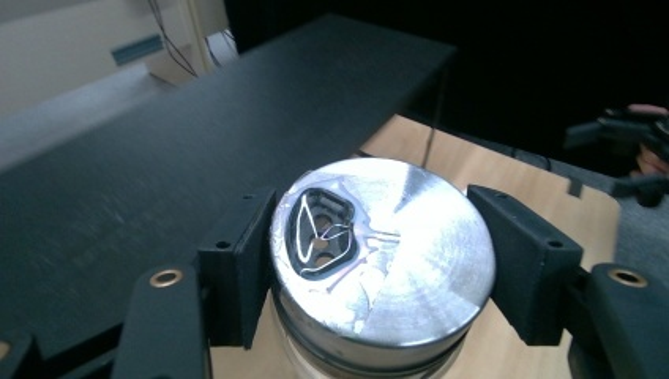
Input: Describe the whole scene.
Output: Two black gripper jaws are on either side of a round object with a shiny silver top, which has a small dark piece with pale, wire-like lines on it. Behind it are a large black surface and a light wooden one. Some cables hang near a pale wall at the upper left, and part of a hand shows at the right edge.
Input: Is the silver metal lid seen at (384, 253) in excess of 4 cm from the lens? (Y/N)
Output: Y
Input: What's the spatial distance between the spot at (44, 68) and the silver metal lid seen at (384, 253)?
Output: Somewhere around 165.2 cm.
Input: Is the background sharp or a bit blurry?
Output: A bit blurry
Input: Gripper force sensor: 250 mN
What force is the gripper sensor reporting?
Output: 250 mN
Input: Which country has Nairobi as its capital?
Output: Kenya
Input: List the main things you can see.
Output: Gripper jaws, a shiny round metal-topped object, a black surface, a wooden surface, cables
